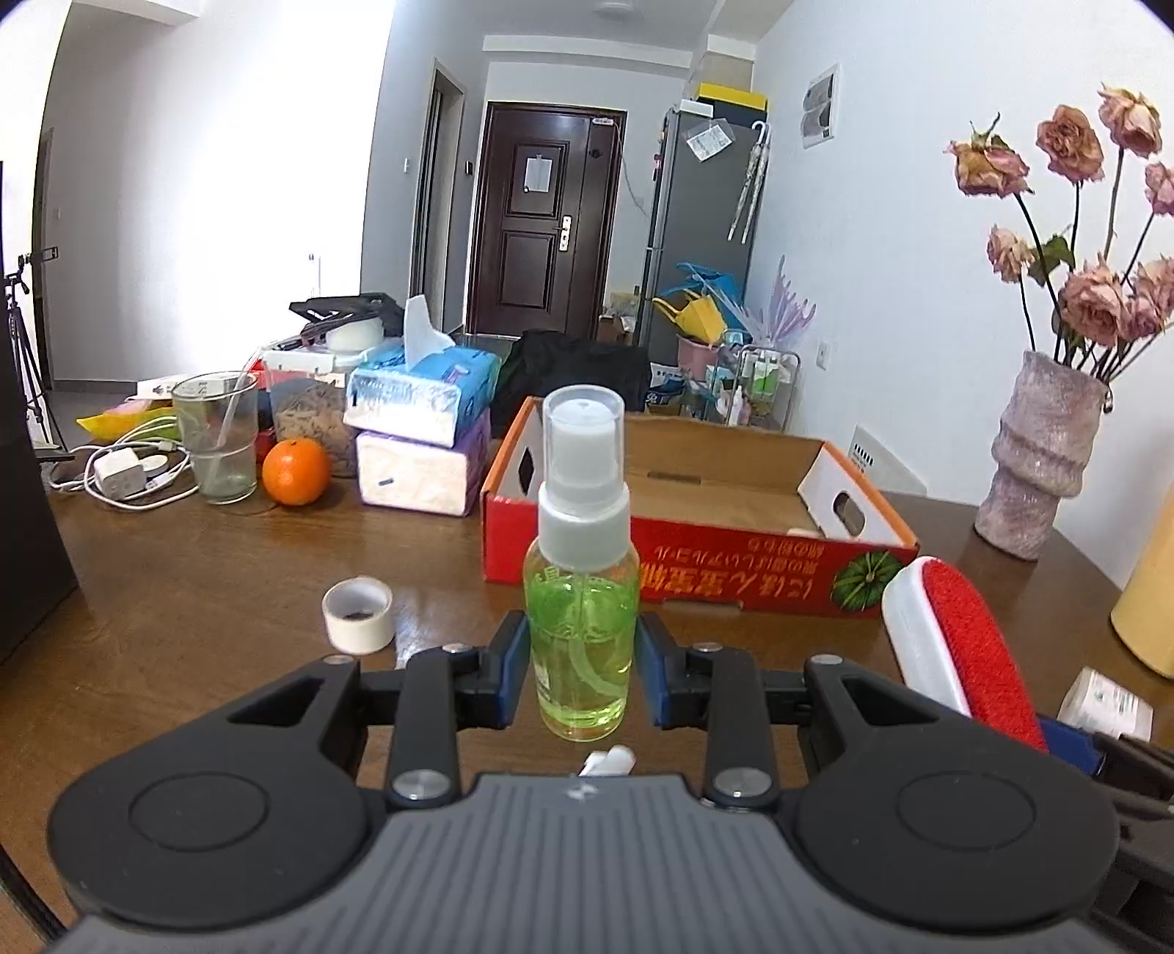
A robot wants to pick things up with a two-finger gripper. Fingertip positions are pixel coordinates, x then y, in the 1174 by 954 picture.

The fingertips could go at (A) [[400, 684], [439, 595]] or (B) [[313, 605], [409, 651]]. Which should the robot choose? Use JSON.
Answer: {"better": "B", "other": "misses"}

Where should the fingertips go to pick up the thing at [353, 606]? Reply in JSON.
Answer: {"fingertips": [[312, 630], [410, 618]]}

